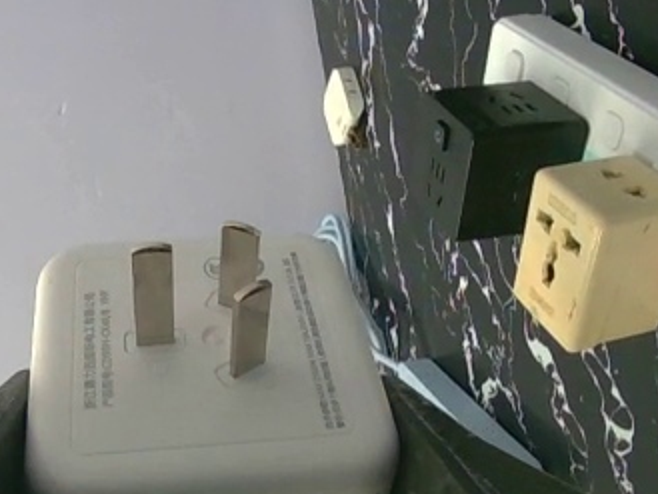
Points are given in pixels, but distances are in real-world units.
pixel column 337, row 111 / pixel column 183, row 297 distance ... 646 mm.
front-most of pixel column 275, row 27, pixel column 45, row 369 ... Pixel column 45, row 369.
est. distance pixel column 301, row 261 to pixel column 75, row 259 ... 42 mm.
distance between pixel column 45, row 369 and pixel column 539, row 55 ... 350 mm.
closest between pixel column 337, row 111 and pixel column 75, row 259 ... Pixel column 75, row 259.
